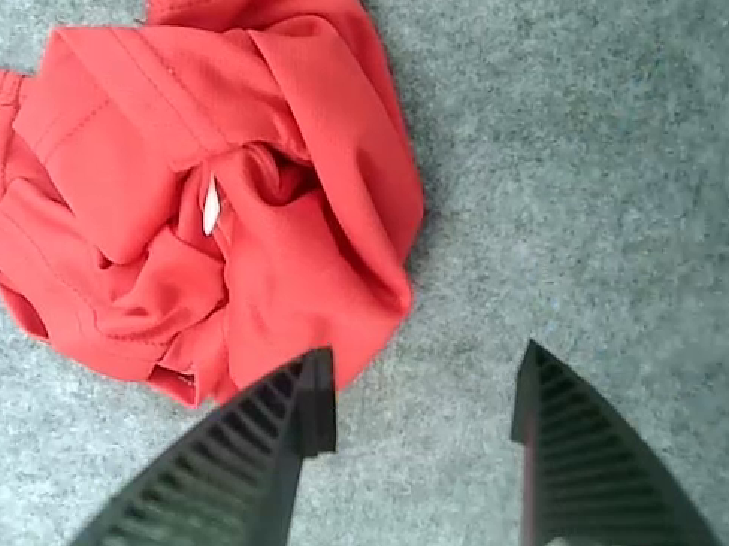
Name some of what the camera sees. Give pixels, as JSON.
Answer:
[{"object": "bunched red jersey shirt", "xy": [197, 164]}]

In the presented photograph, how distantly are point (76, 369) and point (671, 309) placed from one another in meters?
0.23

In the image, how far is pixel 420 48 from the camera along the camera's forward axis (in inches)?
9.28

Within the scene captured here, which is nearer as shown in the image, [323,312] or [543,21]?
[323,312]

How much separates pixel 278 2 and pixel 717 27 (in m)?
0.15

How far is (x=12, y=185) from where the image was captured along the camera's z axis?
0.24 m

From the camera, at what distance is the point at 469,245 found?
0.25m

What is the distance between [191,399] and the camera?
0.23 meters

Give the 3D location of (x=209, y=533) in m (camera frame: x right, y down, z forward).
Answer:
(-0.019, 0.033, 0.086)

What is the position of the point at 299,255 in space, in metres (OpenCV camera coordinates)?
(-0.018, -0.005, 0.185)

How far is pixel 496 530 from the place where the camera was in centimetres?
26.1

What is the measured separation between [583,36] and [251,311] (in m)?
0.15

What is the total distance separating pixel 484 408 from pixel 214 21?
164 mm

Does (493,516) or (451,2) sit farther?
(493,516)

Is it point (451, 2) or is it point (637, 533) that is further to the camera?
point (451, 2)

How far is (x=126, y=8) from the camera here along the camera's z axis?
241 millimetres

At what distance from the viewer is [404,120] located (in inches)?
9.41

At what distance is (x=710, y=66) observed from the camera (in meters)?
0.23
